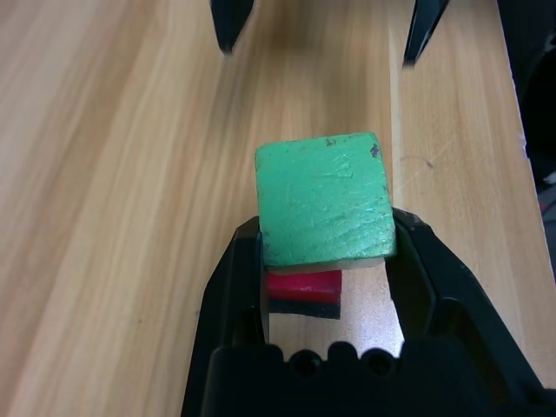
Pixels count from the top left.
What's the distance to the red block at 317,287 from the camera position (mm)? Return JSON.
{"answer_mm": 167}
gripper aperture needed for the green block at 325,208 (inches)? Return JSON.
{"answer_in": 1.6}
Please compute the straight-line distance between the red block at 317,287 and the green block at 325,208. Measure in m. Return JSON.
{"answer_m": 0.072}
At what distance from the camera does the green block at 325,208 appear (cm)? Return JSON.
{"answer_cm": 10.6}
